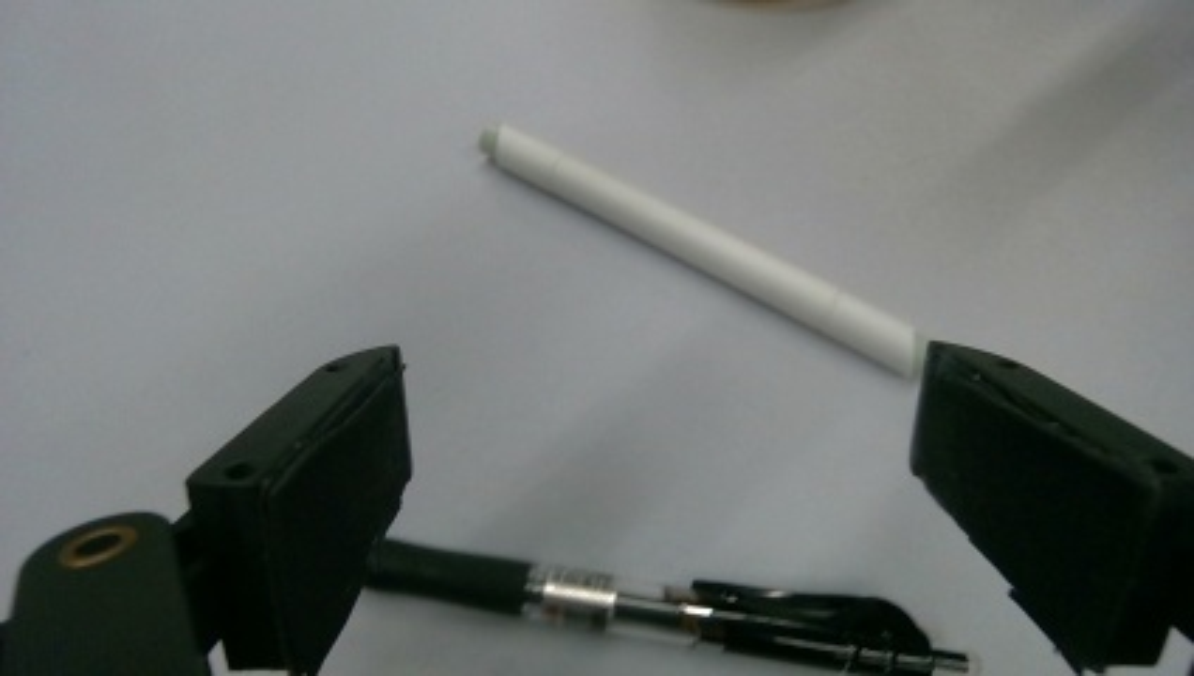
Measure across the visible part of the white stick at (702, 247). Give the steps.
True span ≈ 1.3 cm
Endpoints: (693, 267), (713, 227)
Span in pixels = √((713 − 693)² + (267 − 227)²) = 45 px
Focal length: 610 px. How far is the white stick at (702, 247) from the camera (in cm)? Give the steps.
Distance from the camera = focal length × true span ÷ span in pixels = 610 × 1.3 ÷ 45 = 17.6 cm
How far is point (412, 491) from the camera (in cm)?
14.8
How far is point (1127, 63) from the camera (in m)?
0.224
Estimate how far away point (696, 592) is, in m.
0.131
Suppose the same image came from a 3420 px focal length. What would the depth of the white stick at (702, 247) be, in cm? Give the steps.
Distance from the camera = focal length × true span ÷ span in pixels = 3420 × 1.3 ÷ 45 = 98.8 cm
